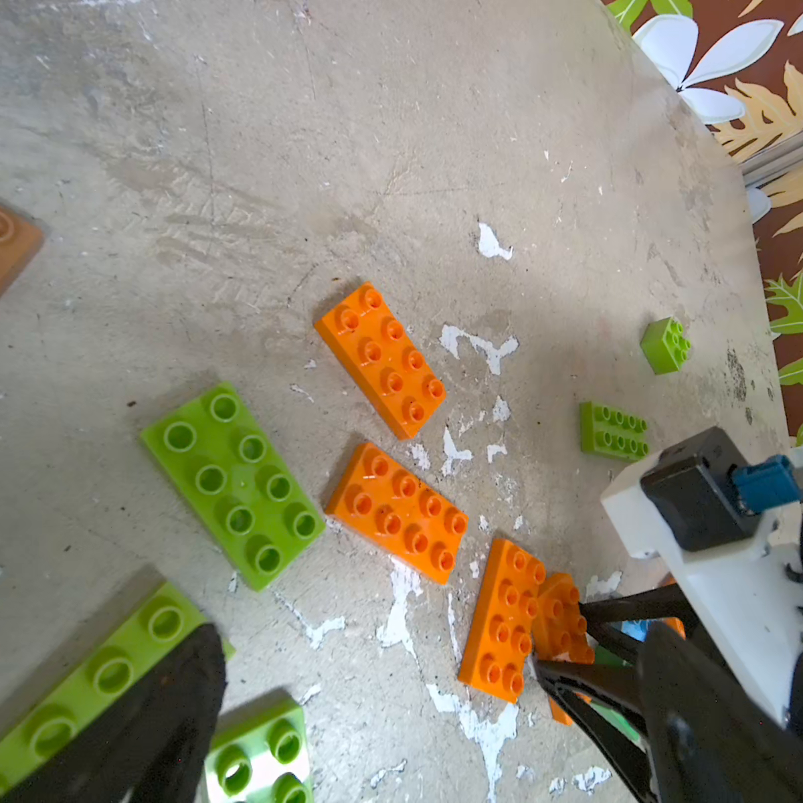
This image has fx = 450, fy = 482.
What direction, left or right, puts the gripper in line with the lime square brick at (259,757)? Use a full sentence.
=> From the hand's current position, the lime square brick at (259,757) is to the left.
How far is the lime square brick at (259,757) in front of your fingers, counting only the gripper's forward direction? A rough figure will do. Use a full sentence.
=> The fingertips would draw even with the lime square brick at (259,757) after a forward move of 2 cm.
tell me up or down in the wrist image to point at the lime square brick at (259,757)
Use a full sentence.
=> To line up on the lime square brick at (259,757), the camera view shows the gripper should go down.
